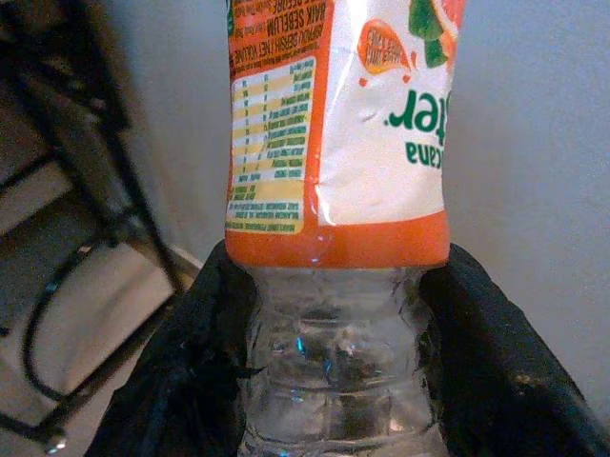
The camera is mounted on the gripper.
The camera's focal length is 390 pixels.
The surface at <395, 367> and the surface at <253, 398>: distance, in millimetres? 29 mm
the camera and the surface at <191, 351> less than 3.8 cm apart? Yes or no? no
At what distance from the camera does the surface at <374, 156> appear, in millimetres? 61 mm
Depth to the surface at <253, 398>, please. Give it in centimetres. 7.7 cm
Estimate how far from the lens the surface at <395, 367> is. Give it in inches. 2.9 in
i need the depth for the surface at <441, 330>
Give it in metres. 0.073 m
